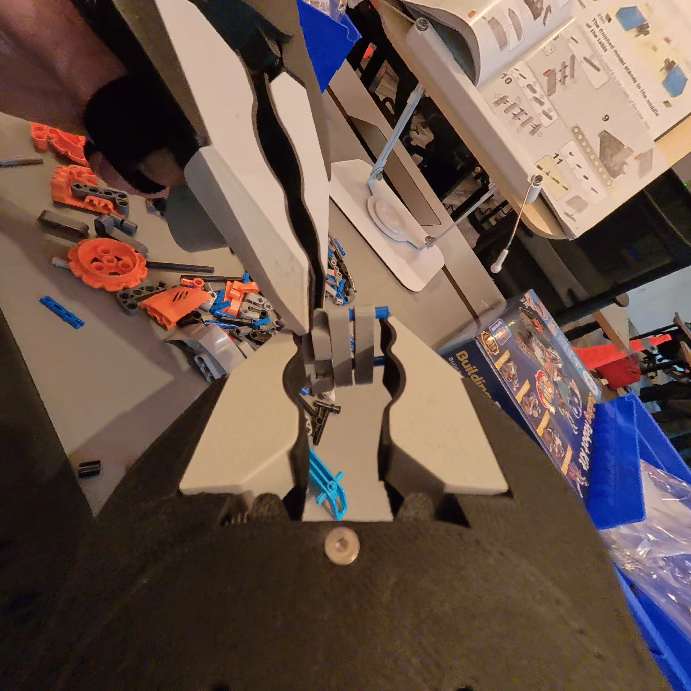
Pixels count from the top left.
[request] How far back from the spot at pixel (150, 411) is the spot at pixel (369, 225) along the optical axis?
[reply] I'd say 23.6 cm.
[request] What's the camera's distance to the spot at pixel (486, 314)?
[reply] Maybe 48.5 cm.
[request] Depth ordering question: the spot at pixel (450, 244) in front of the spot at pixel (344, 290) relative to the camera?
[reply] nope
[request] How far is the spot at pixel (435, 518) from where the picture was taken?
[reply] It's roughly 6.4 cm from the lens.
[request] Is the spot at pixel (79, 28) in excess of 4 cm from the lens?
[reply] yep
[request] how far apart the spot at pixel (150, 411) and the spot at pixel (450, 244)
[reply] About 55.6 cm apart.
